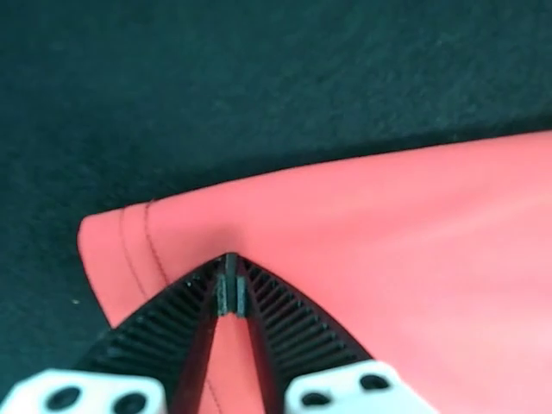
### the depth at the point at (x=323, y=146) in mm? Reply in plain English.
Judging by eye, the point at (x=323, y=146) is 145 millimetres from the camera.

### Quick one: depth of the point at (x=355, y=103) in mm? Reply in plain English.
The camera sees the point at (x=355, y=103) at a depth of 140 millimetres.

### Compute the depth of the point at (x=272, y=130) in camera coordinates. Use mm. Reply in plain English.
The estimated depth of the point at (x=272, y=130) from the camera is 144 millimetres.

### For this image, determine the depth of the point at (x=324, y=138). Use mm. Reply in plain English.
The distance between the lens and the point at (x=324, y=138) is 144 millimetres.

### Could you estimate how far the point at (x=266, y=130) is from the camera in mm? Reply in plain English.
The range from the camera to the point at (x=266, y=130) is 144 millimetres.

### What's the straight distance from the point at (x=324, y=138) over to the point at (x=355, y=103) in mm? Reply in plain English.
A string stretched from the point at (x=324, y=138) to the point at (x=355, y=103) would measure 16 millimetres.

